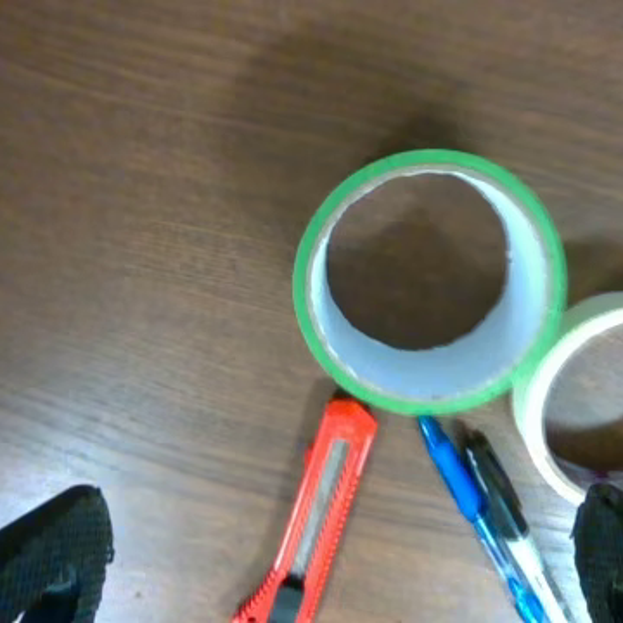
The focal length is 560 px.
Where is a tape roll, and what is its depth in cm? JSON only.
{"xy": [433, 381], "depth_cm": 21.2}
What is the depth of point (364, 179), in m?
0.18
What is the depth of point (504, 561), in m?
0.26
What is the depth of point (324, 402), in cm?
25.3
